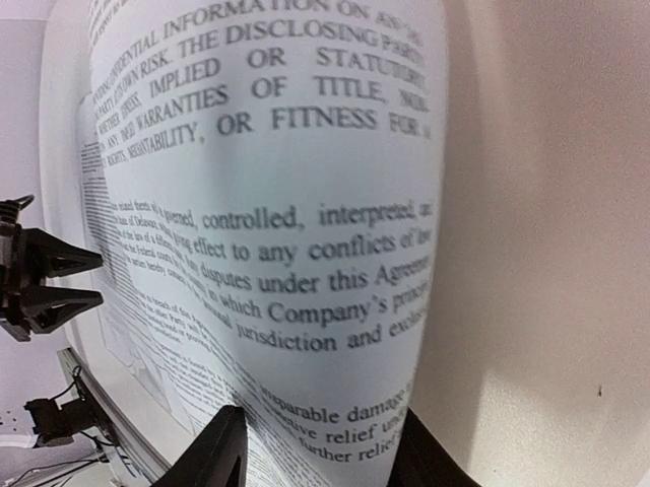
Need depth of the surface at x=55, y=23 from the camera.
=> 41.5 centimeters
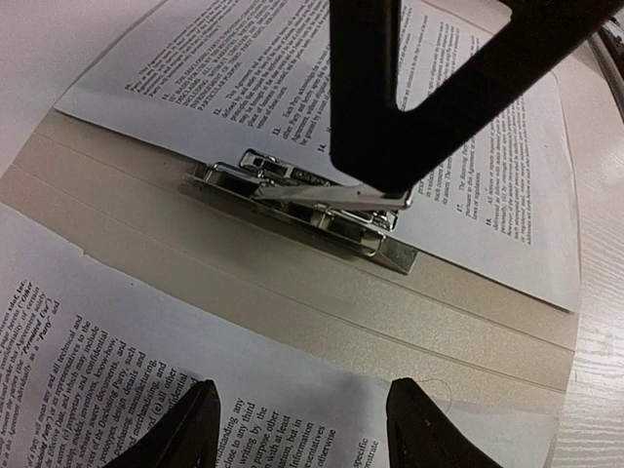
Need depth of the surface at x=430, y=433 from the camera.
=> 6.3 centimeters
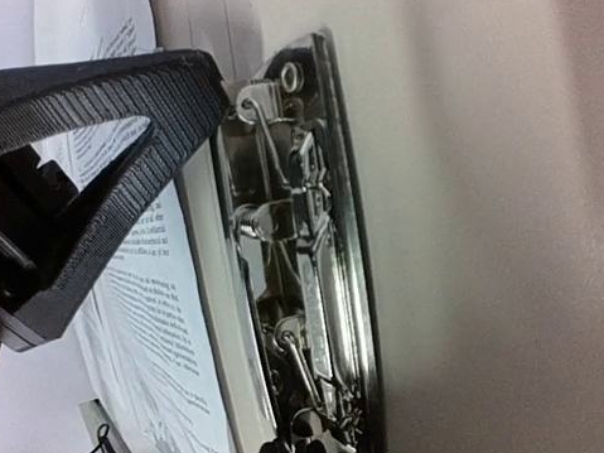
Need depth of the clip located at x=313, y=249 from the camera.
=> 8.5 centimeters
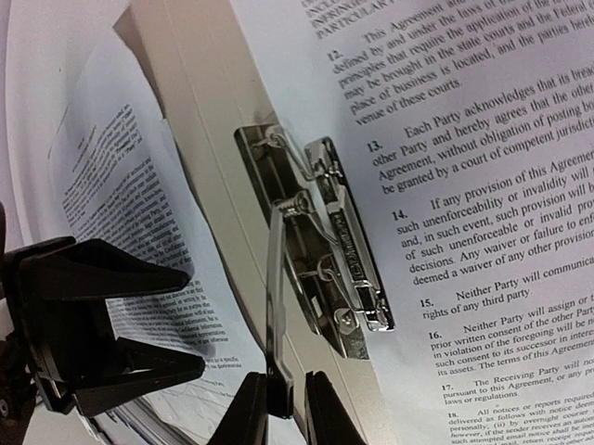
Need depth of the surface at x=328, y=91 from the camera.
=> 9.9 centimeters
